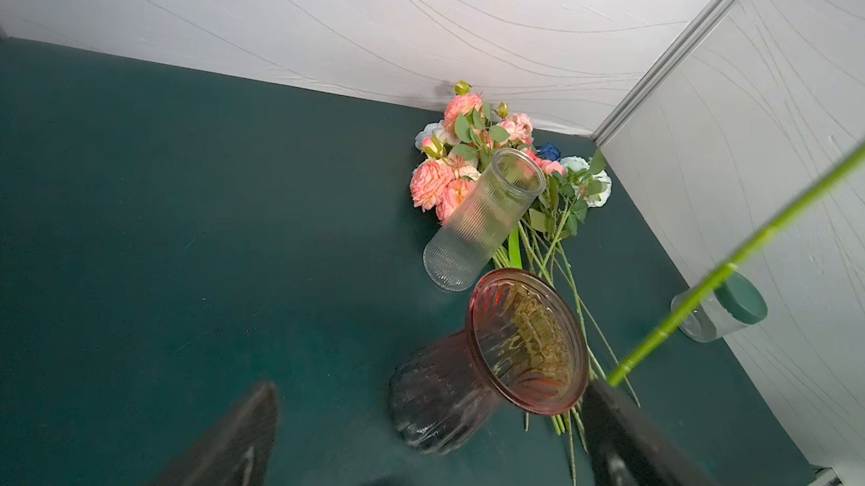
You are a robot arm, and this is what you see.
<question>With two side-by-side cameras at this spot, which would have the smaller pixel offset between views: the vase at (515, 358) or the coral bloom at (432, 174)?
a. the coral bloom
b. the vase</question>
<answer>a. the coral bloom</answer>
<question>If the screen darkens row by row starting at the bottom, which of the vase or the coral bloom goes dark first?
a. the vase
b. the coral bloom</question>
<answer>a. the vase</answer>
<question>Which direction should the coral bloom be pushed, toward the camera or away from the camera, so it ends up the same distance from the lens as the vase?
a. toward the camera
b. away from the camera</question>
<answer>a. toward the camera</answer>
